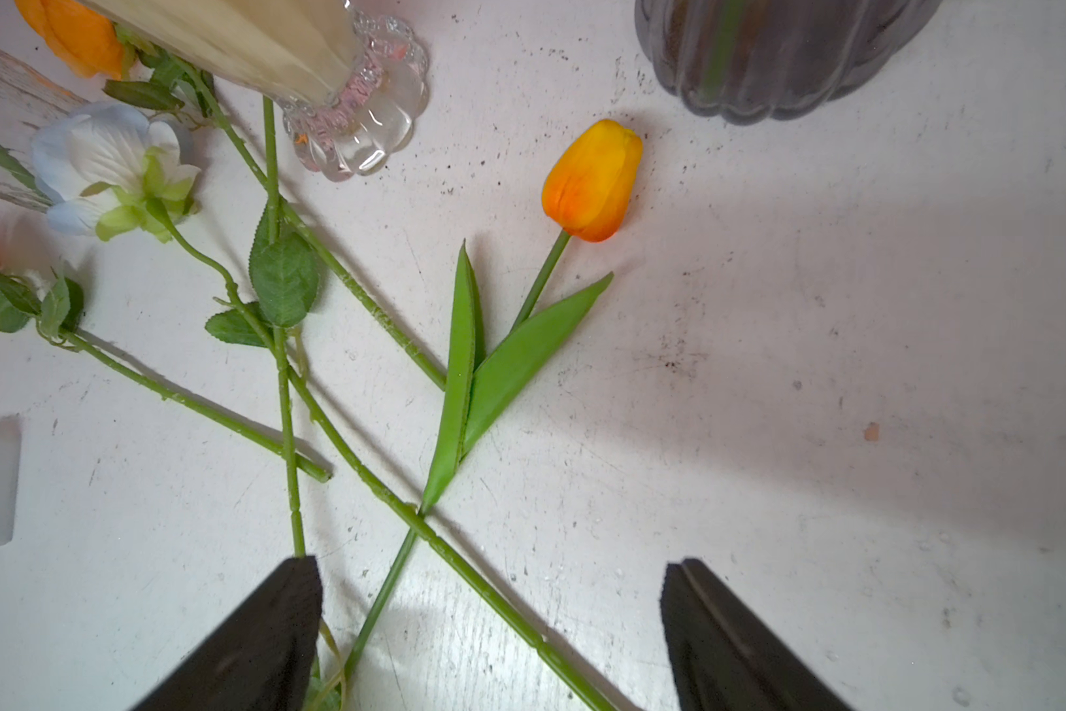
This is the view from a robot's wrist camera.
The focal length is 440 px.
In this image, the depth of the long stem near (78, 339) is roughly 12.1 inches.
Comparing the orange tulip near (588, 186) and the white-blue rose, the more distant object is the white-blue rose.
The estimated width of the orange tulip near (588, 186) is 1.3 inches.
